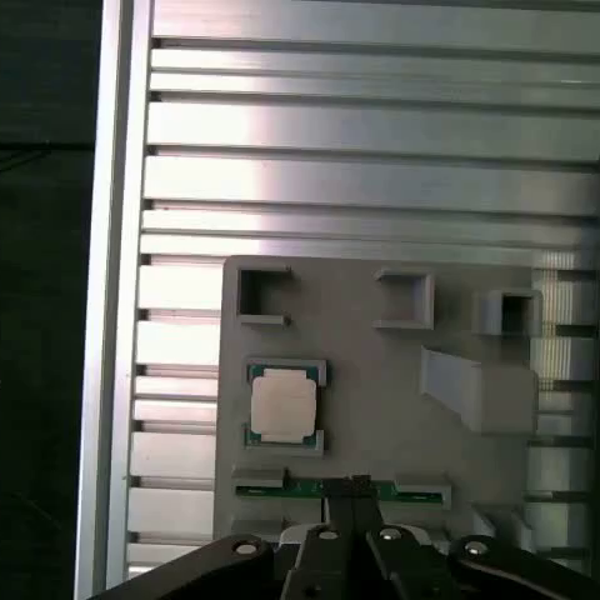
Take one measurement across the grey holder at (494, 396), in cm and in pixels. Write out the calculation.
Actual span ≈ 2.8 cm
Edges: (470, 429), (483, 364)
Span in the image = √((483 - 470)² + (429 - 364)²) = 66 px
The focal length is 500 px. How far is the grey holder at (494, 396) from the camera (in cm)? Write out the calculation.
Depth = focal length × actual span / span in the image = 500 × 2.8 / 66 = 21.2 cm
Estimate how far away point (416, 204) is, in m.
0.36
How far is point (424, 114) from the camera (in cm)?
36.0
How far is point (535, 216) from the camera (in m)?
0.36
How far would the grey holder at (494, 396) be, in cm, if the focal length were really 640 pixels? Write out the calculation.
Depth = focal length × actual span / span in the image = 640 × 2.8 / 66 = 27.2 cm
